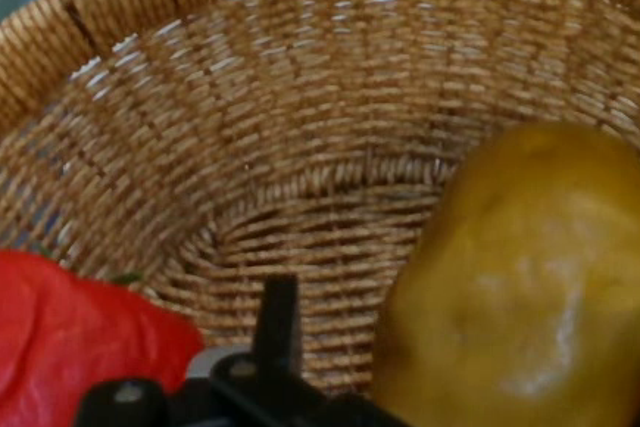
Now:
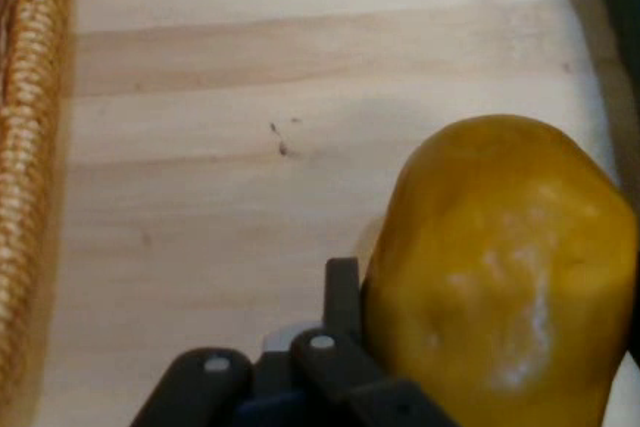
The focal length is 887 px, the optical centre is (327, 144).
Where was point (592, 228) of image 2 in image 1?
moved
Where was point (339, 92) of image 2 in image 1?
out of view
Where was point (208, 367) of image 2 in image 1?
on the gripper
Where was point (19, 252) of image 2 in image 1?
out of view
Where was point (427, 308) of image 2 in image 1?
moved
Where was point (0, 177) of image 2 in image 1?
out of view
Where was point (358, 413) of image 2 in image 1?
on the gripper
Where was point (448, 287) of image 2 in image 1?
moved
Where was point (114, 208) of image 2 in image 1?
out of view
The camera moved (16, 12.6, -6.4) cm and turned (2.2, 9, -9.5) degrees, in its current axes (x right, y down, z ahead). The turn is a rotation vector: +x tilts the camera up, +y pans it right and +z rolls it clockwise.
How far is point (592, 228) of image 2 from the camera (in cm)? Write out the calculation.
Same point in image 1: it moved, so can't triangulate
Estimated depth ~ 15.8 cm
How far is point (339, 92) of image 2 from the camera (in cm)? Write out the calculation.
Same point in image 1: out of view, so can't triangulate
Estimated depth ~ 28.9 cm
